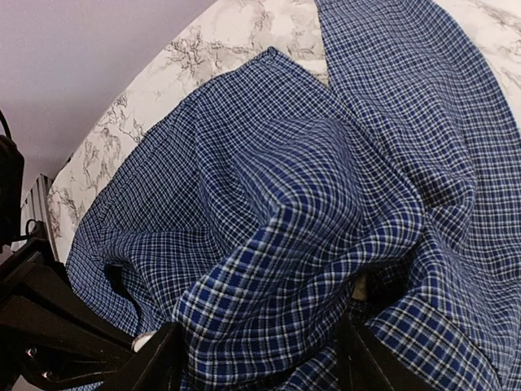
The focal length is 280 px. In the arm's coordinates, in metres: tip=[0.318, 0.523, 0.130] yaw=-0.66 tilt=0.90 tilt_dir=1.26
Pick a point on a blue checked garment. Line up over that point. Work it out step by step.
Blue checked garment: pixel (266, 272)
Where the gripper would land: (256, 335)
Offset right in the image ≈ 0.008 m
Offset up in the image ≈ 0.023 m
Image right, in the arm's axes = (cos(yaw), sin(yaw)) = (cos(-0.66), sin(-0.66)) = (0.790, -0.613)
Image up, in the arm's axes = (-sin(yaw), cos(yaw)) = (0.613, 0.790)
Move = offset right * image right + offset up * image up = 0.008 * (0.790, -0.613) + 0.023 * (0.613, 0.790) = (0.020, 0.013) m
Goal = tip + move = (0.318, 0.523) + (0.020, 0.013) = (0.338, 0.536) m
Distance to move = sqrt(0.020^2 + 0.013^2) = 0.024 m
Already lined up (within 0.02 m)? 0.024 >= 0.02, so no
